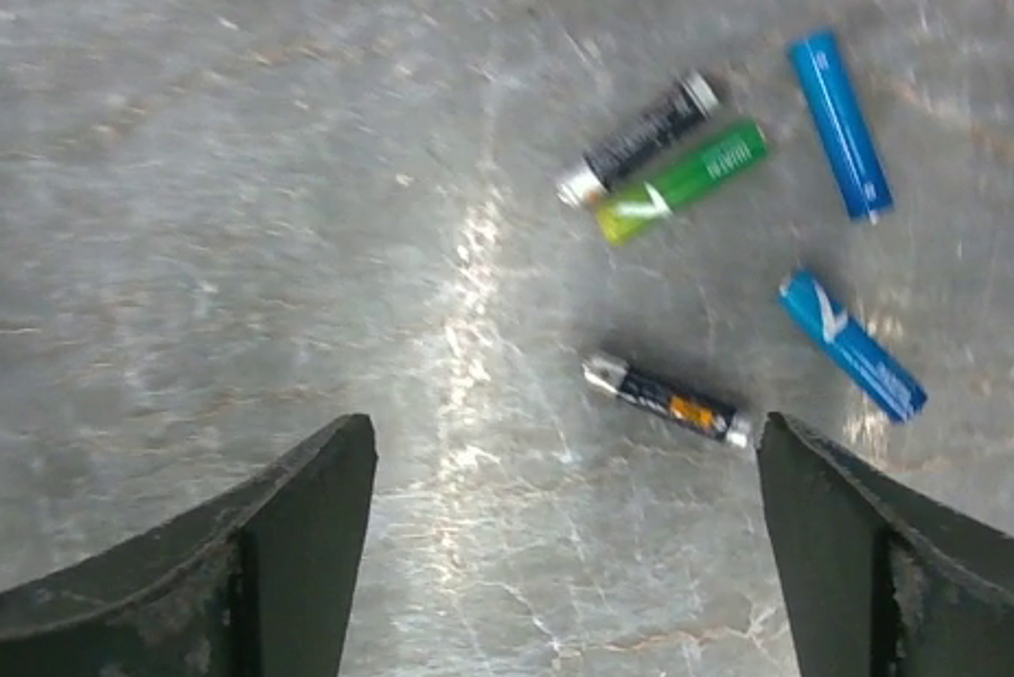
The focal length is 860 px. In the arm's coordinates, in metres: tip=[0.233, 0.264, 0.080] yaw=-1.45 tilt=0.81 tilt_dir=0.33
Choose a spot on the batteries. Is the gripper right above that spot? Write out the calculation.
Batteries: pixel (680, 180)
Spot straight below the gripper: (618, 383)
Error right in the image ≈ 0.015 m
Error up in the image ≈ 0.049 m
Image right, in the arm's axes = (cos(yaw), sin(yaw)) = (cos(-1.45), sin(-1.45)) = (0.121, -0.993)
Image up, in the arm's axes = (-sin(yaw), cos(yaw)) = (0.993, 0.121)
Move = error right * image right + error up * image up = 0.015 * (0.121, -0.993) + 0.049 * (0.993, 0.121) = (0.050, -0.009) m
New position = tip + move = (0.233, 0.264) + (0.050, -0.009) = (0.283, 0.255) m
Length of the move = sqrt(0.050^2 + (-0.009)^2) = 0.051 m
Lined up (within 0.02 m)? 0.051 >= 0.02, so no
